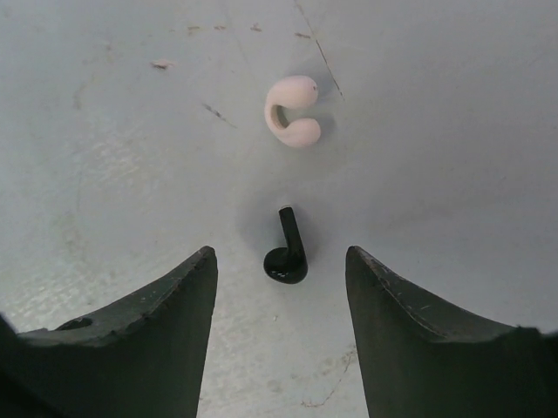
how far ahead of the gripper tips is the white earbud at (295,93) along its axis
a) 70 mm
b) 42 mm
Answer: b
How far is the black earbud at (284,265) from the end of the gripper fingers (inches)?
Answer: 0.4 in
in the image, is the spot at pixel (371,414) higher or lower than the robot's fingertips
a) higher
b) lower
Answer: b
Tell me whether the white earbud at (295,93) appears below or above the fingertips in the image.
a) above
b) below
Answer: a
